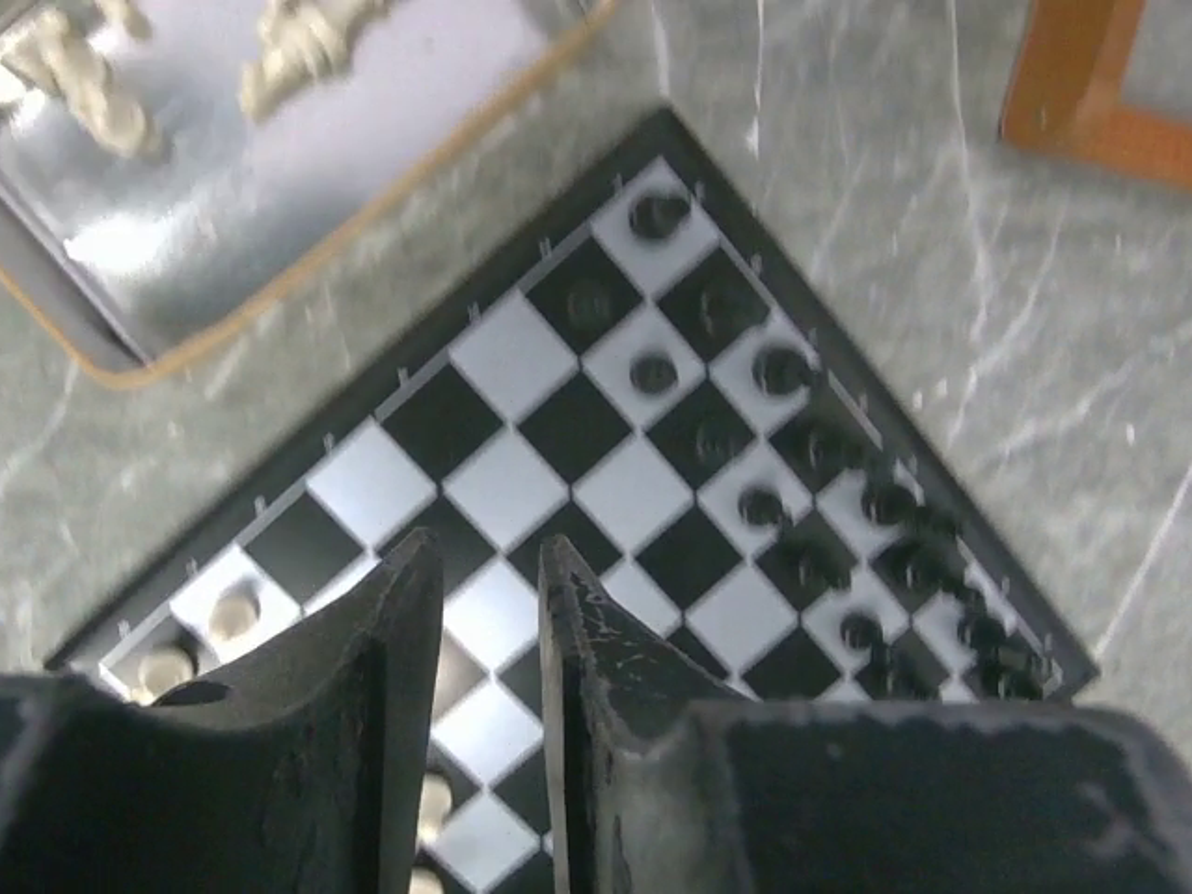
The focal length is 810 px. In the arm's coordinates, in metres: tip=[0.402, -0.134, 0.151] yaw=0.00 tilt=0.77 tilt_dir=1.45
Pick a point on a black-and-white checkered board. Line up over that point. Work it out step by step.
Black-and-white checkered board: at (516, 447)
Where the gripper would land: (463, 458)
Gap right in the picture ≈ 0.019 m
Gap up in the picture ≈ 0.003 m
Picture right, in the arm's axes = (cos(yaw), sin(yaw)) = (cos(0.00), sin(0.00)) = (1.000, 0.000)
Picture up, in the arm's axes = (-sin(yaw), cos(yaw)) = (0.000, 1.000)
Move = gap right × picture right + gap up × picture up = 0.019 × (1.000, 0.000) + 0.003 × (0.000, 1.000) = (0.019, 0.003) m
Goal = tip + move = (0.402, -0.134) + (0.019, 0.003) = (0.421, -0.131) m
Length of the move = √(0.019² + 0.003²) = 0.019 m
Already lined up (within 0.02 m)? 0.019 < 0.02, so yes
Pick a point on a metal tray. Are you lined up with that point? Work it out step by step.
Metal tray: at (144, 250)
Where the gripper would land: (463, 458)
Gap right in the picture ≈ -0.105 m
Gap up in the picture ≈ 0.069 m
Picture right, in the arm's axes = (cos(yaw), sin(yaw)) = (cos(0.00), sin(0.00)) = (1.000, 0.000)
Picture up, in the arm's axes = (-sin(yaw), cos(yaw)) = (0.000, 1.000)
Move = gap right × picture right + gap up × picture up = -0.105 × (1.000, 0.000) + 0.069 × (0.000, 1.000) = (-0.105, 0.069) m
Goal = tip + move = (0.402, -0.134) + (-0.105, 0.069) = (0.297, -0.065) m
Length of the move = √((-0.105)² + 0.069²) = 0.126 m
Lined up (within 0.02 m)? 0.126 ≥ 0.02, so no
